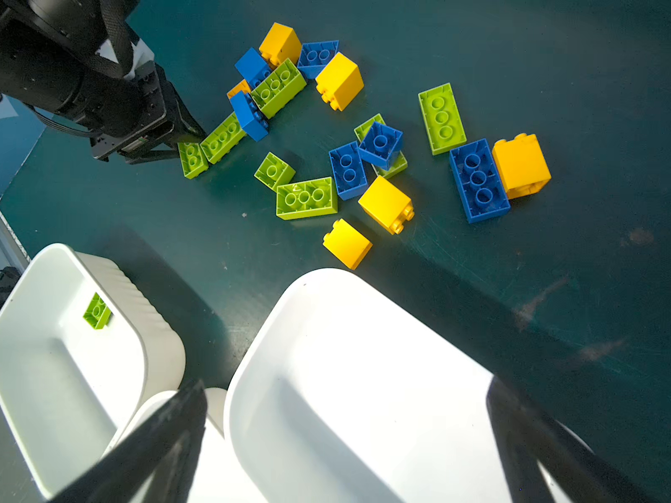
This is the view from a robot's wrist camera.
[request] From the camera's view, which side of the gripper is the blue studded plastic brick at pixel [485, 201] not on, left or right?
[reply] left
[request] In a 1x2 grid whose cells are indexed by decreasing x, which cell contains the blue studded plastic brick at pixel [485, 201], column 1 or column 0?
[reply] column 0
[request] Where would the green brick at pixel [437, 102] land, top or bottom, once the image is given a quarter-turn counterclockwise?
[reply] top
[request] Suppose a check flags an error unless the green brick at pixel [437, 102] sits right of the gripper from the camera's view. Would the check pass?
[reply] yes
